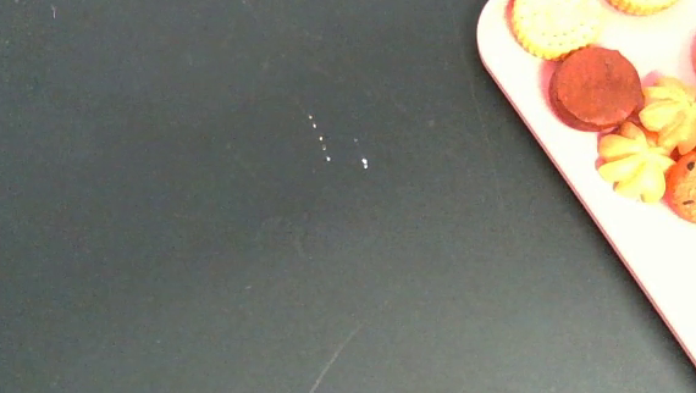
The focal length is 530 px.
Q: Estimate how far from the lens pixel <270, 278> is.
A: It's 28.7 centimetres away.
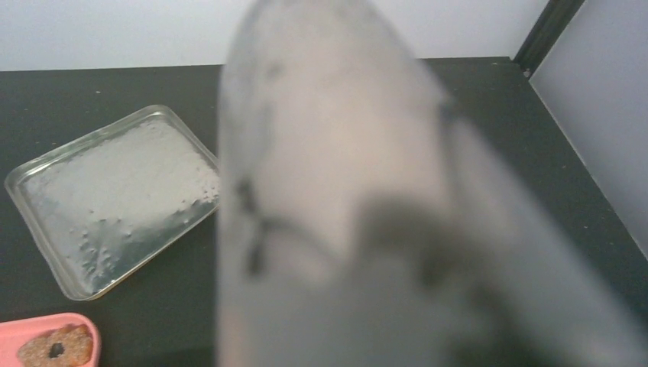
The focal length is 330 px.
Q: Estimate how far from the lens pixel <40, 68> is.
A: It's 49.0 centimetres away.
